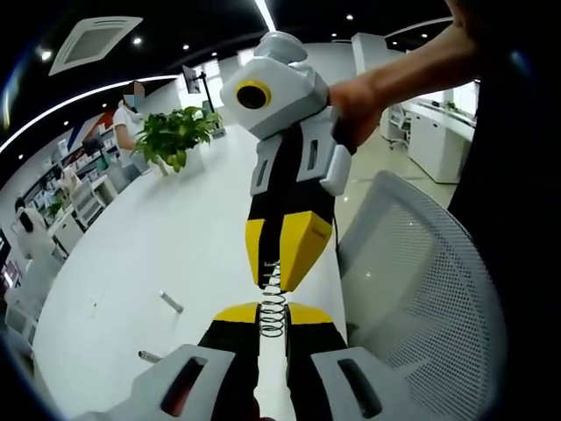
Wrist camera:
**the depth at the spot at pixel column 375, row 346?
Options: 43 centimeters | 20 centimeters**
20 centimeters

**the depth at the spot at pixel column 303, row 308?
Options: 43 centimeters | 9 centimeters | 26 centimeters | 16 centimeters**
9 centimeters

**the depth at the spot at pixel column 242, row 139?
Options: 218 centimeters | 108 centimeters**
108 centimeters

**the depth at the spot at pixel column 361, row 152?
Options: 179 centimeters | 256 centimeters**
256 centimeters

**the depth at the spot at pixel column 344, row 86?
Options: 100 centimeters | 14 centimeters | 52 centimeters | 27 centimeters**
14 centimeters

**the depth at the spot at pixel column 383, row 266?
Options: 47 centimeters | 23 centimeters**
23 centimeters

